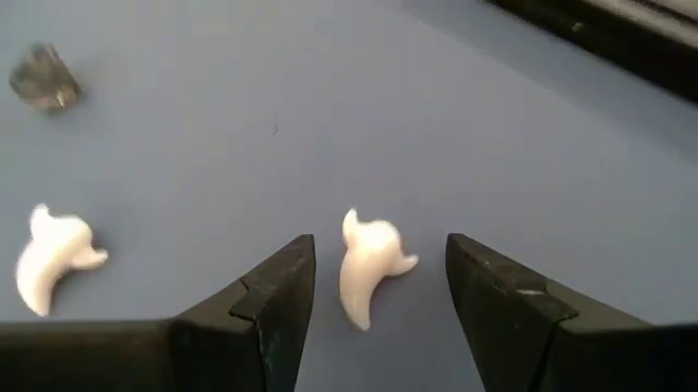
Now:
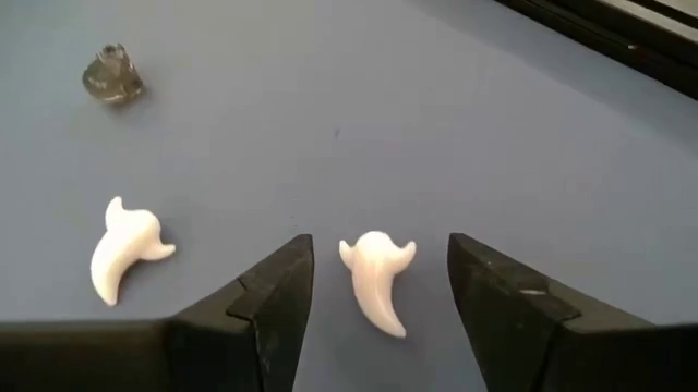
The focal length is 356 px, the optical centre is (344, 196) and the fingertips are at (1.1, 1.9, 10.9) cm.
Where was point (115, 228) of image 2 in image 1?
[41, 236]
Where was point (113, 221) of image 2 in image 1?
[39, 229]
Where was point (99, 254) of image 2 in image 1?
[25, 264]
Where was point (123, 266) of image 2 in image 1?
[54, 275]
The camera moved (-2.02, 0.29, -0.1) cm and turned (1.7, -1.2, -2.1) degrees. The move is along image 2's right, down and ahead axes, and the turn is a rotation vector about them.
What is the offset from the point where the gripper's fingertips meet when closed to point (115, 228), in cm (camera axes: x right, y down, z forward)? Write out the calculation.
Same point in image 1: (41, 236)
Lens distortion: small
Without the rotation = (41, 236) rotated by (-1.7, 1.2, 2.1) degrees = (51, 235)
Shift in x = 51 - 115 = -64 px
Pixels from centre = 51 - 344 = -293 px
Depth = (focal length * move right - pixels from centre * move ahead) / shift = (356 * (-2.02) - (-293) * (-0.1)) / (-64) = (-719.12 - 29.3) / (-64) = -748.42 / (-64) = 11.7 cm
Right of the camera = (x - centre x) * depth / focal length = (115 - 344) * 11.7 / 356 = -7.5 cm
Down from the camera = (y - centre y) * depth / focal length = (228 - 196) * 11.7 / 356 = 1.1 cm
Offset = (right, down, depth) - fingertips = (-7.5, 1.1, 11.7) - (1.1, 1.9, 10.9) = (-8.6, -0.8, 0.8) cm
Is that point where the fingertips would close? no
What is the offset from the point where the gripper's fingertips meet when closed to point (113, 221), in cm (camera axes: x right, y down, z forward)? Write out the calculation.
Same point in image 1: (39, 229)
Lens distortion: small
Without the rotation = (39, 229) rotated by (-1.7, 1.2, 2.1) degrees = (50, 228)
Shift in x = 50 - 113 = -63 px
Pixels from centre = 50 - 344 = -294 px
Depth = (focal length * move right - pixels from centre * move ahead) / shift = (356 * (-2.02) - (-294) * (-0.1)) / (-63) = (-719.12 - 29.4) / (-63) = -748.52 / (-63) = 11.9 cm
Right of the camera = (x - centre x) * depth / focal length = (113 - 344) * 11.9 / 356 = -7.7 cm
Down from the camera = (y - centre y) * depth / focal length = (221 - 196) * 11.9 / 356 = 0.8 cm
Offset = (right, down, depth) - fingertips = (-7.7, 0.8, 11.9) - (1.1, 1.9, 10.9) = (-8.8, -1.1, 1.0) cm
Is that point where the fingertips would close? no
